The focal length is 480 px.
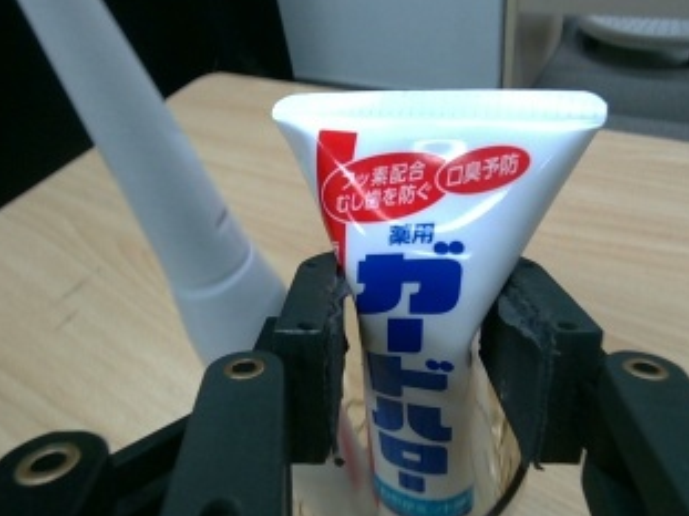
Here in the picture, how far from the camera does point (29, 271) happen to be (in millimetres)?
348

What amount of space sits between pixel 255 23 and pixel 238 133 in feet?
3.802

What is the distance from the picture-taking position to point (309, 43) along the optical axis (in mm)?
1553

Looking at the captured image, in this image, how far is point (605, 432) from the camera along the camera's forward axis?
2.61 inches

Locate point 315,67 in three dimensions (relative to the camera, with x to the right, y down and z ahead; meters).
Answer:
(-0.093, -0.632, 1.603)

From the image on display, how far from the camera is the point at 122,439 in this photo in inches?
9.45

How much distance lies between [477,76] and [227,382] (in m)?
1.437

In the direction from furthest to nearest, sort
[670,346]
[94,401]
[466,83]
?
[466,83] > [94,401] > [670,346]

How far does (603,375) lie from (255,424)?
0.048 m

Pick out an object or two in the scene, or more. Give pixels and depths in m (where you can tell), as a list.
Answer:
- white toothbrush handle (142, 169)
- toothpaste tube (426, 269): 0.084 m

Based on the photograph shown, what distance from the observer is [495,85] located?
1.329 meters

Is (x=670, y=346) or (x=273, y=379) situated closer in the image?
(x=273, y=379)

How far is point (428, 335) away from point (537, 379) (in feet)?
0.069

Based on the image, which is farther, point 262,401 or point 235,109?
point 235,109

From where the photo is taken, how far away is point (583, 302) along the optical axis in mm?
243

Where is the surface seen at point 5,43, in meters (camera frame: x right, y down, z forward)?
(-0.729, -0.464, 1.078)

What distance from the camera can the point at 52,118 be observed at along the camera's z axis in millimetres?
1200

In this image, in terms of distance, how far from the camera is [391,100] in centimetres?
8.3
